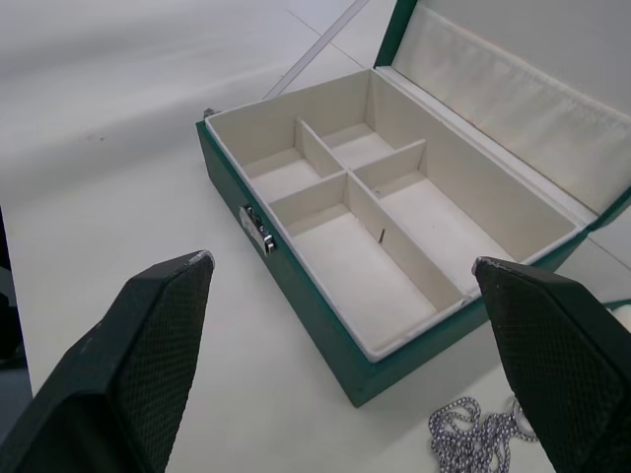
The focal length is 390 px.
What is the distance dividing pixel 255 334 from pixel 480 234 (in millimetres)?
185

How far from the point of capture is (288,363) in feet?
0.78

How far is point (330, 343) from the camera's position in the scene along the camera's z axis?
216mm

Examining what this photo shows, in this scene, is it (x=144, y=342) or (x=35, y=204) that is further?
(x=35, y=204)

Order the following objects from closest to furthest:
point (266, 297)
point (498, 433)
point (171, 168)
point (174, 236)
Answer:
point (498, 433)
point (266, 297)
point (174, 236)
point (171, 168)

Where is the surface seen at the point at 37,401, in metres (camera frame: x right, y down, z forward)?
(-0.039, 0.024, 0.054)

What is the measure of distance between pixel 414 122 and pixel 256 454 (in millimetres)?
270

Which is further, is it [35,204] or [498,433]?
[35,204]

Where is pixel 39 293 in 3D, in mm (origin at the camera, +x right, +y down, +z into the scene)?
(-190, 40, 262)

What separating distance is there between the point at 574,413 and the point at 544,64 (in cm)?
25.9

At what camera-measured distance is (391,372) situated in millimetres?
200

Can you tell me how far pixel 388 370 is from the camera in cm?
18.8

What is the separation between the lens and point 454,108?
31.2 cm

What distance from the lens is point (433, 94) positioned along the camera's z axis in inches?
12.77

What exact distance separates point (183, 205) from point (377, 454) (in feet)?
0.75

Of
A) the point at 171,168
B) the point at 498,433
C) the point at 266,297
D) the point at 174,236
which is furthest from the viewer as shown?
the point at 171,168

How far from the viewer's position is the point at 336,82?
332 mm

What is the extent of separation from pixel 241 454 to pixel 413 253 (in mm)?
158

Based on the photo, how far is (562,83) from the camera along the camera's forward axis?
0.25m

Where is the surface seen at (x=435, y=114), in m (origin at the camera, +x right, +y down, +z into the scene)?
(0.095, -0.096, 0.307)

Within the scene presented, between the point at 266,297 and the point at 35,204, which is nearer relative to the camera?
the point at 266,297

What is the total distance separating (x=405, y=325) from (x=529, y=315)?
179 mm

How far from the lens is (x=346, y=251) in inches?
11.26
